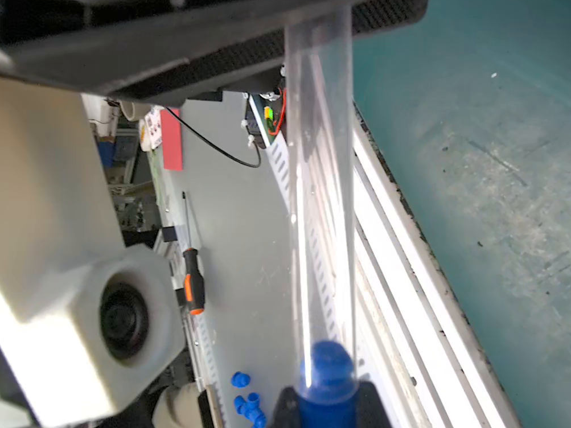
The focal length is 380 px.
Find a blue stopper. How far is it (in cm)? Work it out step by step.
Position in the image: (335, 412)
Opposite edges: (300, 403), (354, 403)
Apparent size = 354 − 300 = 54 px
Real size ≈ 1.2 cm
Depth = focal length × real size / apparent size = 380 × 1.2 / 54 = 8.4 cm
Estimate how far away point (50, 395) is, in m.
0.078
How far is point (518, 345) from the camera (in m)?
0.215
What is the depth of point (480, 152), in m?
0.227
